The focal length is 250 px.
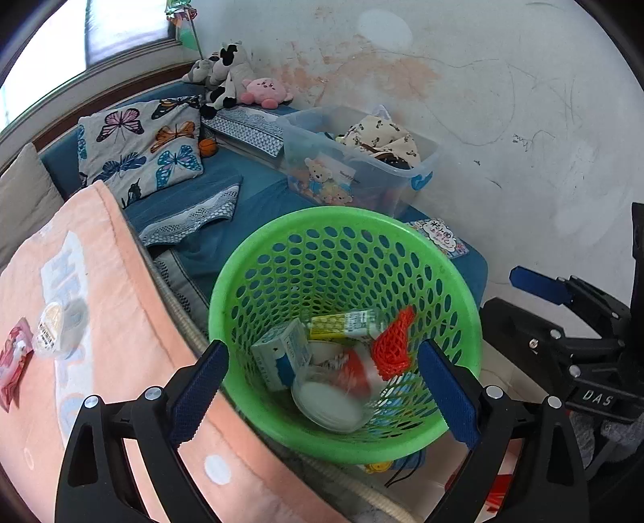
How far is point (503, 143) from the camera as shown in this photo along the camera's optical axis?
1.586 feet

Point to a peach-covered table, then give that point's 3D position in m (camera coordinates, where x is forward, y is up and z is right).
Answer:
[133, 306], at (0.188, -0.032, -0.182)

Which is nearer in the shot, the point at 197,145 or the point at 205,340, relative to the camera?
the point at 205,340

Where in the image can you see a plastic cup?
[52, 332]

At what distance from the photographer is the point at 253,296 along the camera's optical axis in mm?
267

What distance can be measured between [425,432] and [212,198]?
812 mm

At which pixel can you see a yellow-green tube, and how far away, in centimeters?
(342, 324), 35.5 centimeters

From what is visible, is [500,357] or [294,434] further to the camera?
[500,357]

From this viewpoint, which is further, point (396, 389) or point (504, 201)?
point (504, 201)

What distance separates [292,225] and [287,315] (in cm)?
17.4

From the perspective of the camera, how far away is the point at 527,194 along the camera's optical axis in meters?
0.512

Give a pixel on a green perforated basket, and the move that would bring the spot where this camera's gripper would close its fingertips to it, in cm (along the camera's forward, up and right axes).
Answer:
(250, 282), offset (11.9, 2.6, -7.3)

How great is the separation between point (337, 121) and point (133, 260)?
829 millimetres

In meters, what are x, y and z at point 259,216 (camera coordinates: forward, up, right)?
(0.702, 0.169, -0.183)

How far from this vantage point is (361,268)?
344mm

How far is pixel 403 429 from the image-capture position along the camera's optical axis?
185 mm

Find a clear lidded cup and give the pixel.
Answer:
(334,402)

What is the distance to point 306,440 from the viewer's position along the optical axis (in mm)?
147

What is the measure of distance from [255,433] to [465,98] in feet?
2.721

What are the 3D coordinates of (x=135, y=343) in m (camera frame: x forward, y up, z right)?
(0.168, -0.062, -0.165)

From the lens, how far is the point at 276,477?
0.421 feet

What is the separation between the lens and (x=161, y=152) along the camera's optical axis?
0.743 meters

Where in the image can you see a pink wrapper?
(14, 362)
